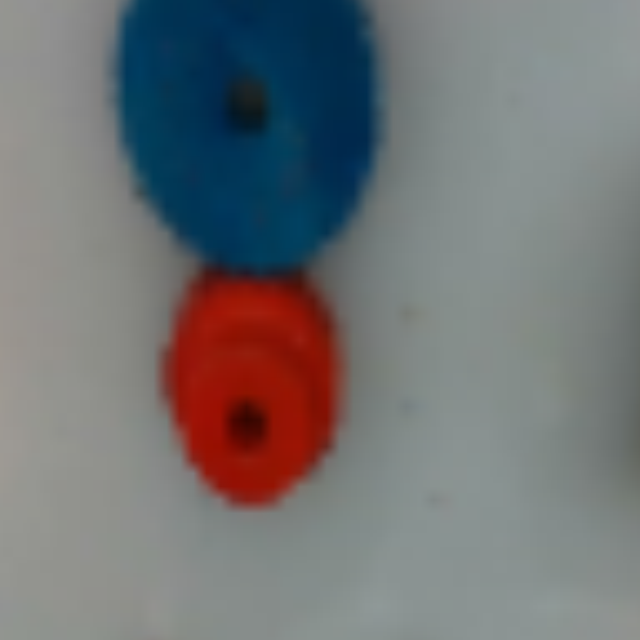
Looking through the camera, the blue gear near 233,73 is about 27.7cm away.
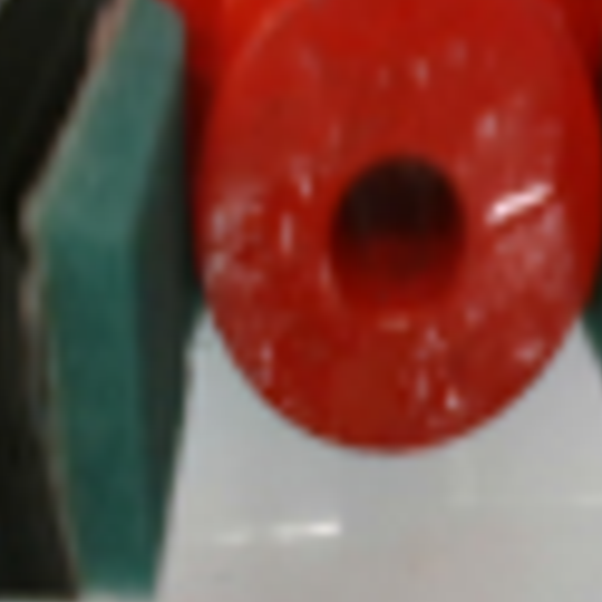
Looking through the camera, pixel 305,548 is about 40.8cm away.
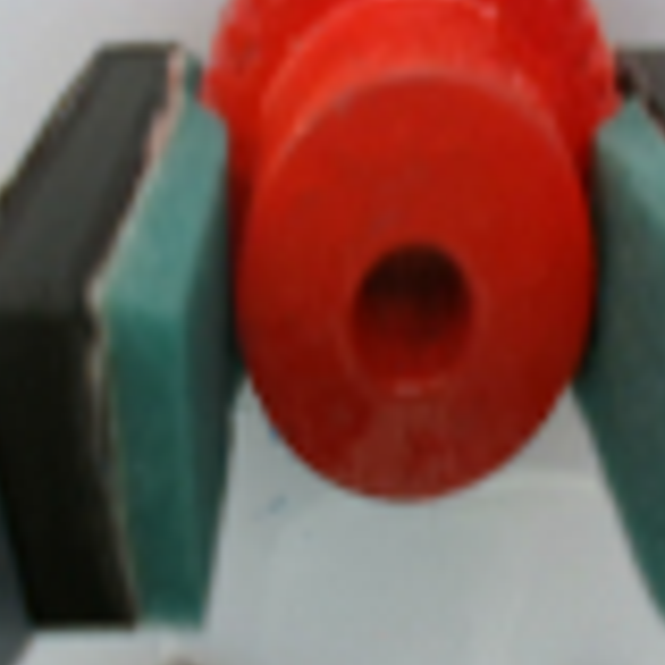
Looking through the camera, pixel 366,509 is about 31.7cm away.
